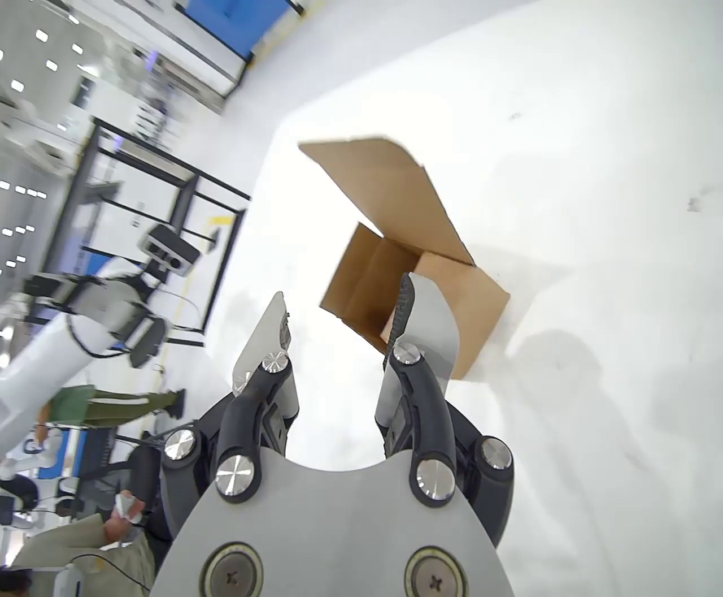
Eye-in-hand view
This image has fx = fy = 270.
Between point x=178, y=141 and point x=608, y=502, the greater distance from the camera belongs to point x=178, y=141.
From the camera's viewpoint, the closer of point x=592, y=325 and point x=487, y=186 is point x=592, y=325.
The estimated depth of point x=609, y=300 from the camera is 0.17 metres.
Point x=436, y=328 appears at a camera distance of 0.10 metres.
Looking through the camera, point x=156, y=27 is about 2.88 metres away.
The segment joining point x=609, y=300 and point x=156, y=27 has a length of 4.73 metres.
